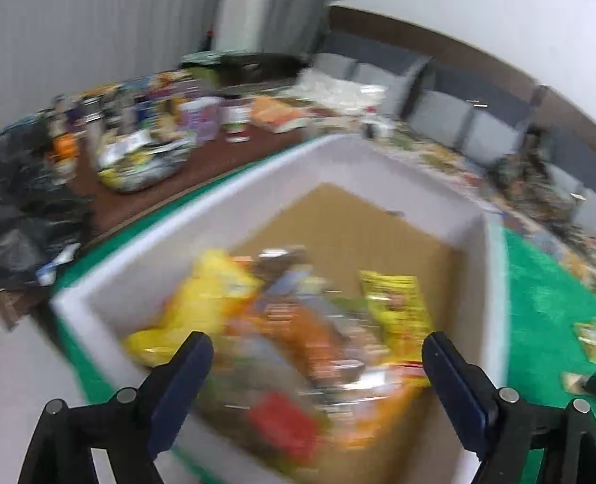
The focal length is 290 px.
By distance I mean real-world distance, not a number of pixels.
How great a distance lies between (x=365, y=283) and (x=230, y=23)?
71.63 inches

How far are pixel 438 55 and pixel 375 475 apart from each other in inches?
66.54

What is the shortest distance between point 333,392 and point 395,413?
77 millimetres

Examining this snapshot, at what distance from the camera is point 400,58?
4.006ft

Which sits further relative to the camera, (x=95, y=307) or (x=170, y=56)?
(x=170, y=56)

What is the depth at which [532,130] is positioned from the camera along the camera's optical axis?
102.9 cm

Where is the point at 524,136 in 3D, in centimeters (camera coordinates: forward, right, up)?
(104.1, 110.6, 54.5)

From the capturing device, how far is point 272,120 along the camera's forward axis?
899mm

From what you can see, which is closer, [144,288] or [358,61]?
[144,288]

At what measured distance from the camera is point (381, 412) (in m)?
0.217

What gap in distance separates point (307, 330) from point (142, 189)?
49.9cm

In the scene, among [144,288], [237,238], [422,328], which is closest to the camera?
[144,288]

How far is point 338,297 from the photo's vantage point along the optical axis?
1.114 feet

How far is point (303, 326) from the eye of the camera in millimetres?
264

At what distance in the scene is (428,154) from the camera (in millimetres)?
1060

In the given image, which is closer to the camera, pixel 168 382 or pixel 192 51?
pixel 168 382

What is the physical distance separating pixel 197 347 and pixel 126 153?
0.598 metres

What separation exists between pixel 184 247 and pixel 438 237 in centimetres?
41.7

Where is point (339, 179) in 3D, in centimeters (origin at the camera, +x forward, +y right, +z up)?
(53.2, 7.7, 11.8)

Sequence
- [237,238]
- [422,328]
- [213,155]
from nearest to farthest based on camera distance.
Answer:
[422,328], [237,238], [213,155]

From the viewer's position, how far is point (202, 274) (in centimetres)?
31.1

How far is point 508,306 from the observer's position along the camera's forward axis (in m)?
0.385

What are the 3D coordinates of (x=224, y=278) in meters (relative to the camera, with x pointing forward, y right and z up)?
(0.304, -0.079, -0.039)
